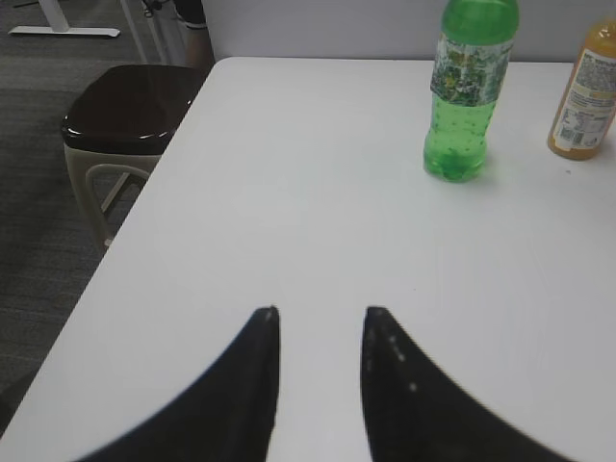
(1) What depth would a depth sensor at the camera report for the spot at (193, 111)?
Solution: 58.7 cm.
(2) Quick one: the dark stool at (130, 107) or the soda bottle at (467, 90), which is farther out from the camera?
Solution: The dark stool.
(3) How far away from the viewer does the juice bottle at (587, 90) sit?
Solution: 43.6 cm.
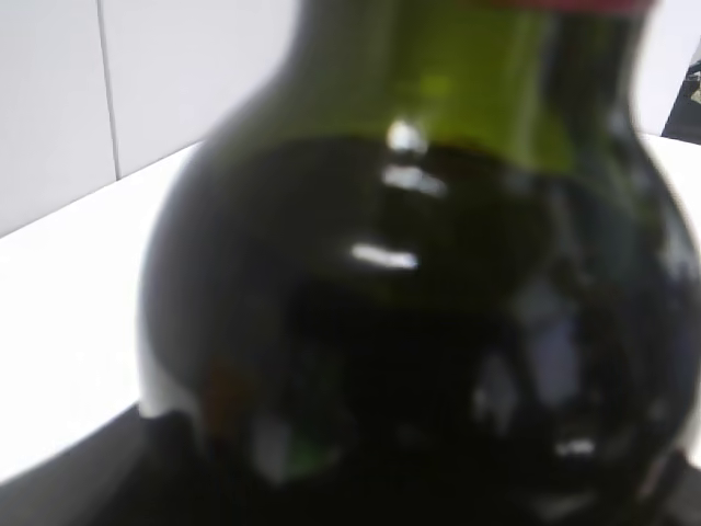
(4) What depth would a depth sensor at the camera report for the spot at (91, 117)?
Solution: 36.2 cm.
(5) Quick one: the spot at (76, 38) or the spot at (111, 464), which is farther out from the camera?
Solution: The spot at (76, 38).
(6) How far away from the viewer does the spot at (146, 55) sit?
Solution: 39.3 cm.
